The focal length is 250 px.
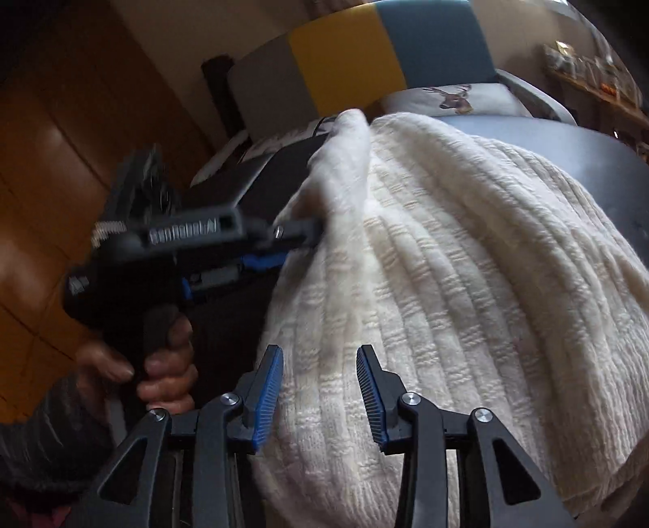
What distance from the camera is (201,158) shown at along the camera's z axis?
1.370 m

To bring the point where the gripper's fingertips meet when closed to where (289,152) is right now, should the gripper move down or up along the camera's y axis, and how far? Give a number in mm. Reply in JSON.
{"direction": "up", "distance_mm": 298}

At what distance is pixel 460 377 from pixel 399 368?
0.132ft

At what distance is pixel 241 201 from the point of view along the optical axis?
1.253ft

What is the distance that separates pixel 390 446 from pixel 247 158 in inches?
36.24

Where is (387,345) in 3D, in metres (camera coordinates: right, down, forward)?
(0.045, 0.041, 0.156)

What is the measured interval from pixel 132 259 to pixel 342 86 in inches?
38.90

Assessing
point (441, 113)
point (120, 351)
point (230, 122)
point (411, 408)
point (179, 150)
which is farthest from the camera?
point (179, 150)

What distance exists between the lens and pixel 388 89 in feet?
2.264

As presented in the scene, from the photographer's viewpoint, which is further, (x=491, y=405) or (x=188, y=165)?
(x=188, y=165)

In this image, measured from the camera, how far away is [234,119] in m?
0.956

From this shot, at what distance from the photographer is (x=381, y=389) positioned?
0.084m

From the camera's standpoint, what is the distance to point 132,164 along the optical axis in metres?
0.108

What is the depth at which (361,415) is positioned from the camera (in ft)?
0.421

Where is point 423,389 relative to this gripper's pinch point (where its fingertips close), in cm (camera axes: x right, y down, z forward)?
(6.2, 2.8, 0.3)

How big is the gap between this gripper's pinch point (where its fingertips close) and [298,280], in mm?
61

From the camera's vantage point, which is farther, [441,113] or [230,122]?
[230,122]

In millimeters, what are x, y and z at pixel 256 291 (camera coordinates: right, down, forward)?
(-62, 9, 240)

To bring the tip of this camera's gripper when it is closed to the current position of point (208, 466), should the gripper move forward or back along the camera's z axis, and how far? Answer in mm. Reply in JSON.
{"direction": "back", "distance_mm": 83}

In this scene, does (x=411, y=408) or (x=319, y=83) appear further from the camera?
(x=319, y=83)

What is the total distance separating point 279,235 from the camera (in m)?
0.145

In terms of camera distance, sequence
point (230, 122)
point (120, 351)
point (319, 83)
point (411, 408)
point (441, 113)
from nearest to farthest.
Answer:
point (411, 408) < point (120, 351) < point (441, 113) < point (319, 83) < point (230, 122)

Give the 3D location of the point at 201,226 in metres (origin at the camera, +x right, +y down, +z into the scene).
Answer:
(-0.052, -0.025, 0.100)

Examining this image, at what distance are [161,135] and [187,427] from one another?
1.625 metres

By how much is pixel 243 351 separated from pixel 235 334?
0.85 inches

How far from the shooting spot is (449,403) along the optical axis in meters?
0.121

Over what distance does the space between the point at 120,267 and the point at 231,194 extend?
376mm
